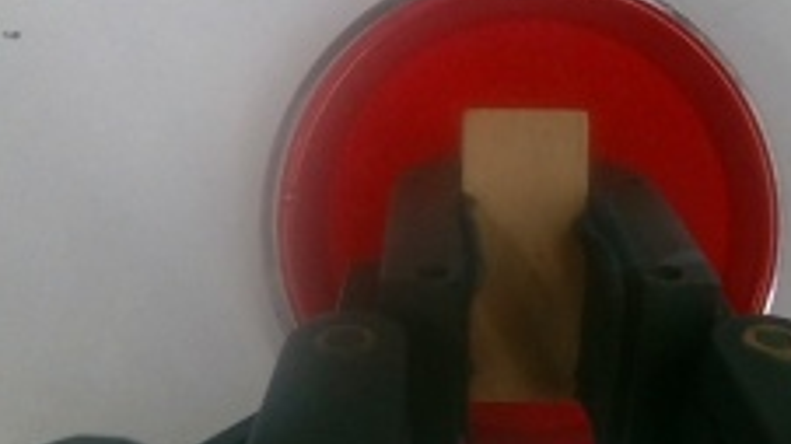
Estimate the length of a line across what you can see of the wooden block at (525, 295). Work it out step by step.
True span ≈ 3.5 cm
Edges: (525, 110), (525, 400)
Span in the image = 400 - 110 = 290 px
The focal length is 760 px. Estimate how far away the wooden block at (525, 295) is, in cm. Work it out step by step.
Depth = focal length · true span / span in the image = 760 · 3.5 / 290 = 9.2 cm
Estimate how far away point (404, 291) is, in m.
0.08
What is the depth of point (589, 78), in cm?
11.7
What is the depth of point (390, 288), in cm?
7.6
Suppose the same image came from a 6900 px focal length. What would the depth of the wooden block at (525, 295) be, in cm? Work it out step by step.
Depth = focal length · true span / span in the image = 6900 · 3.5 / 290 = 83.3 cm
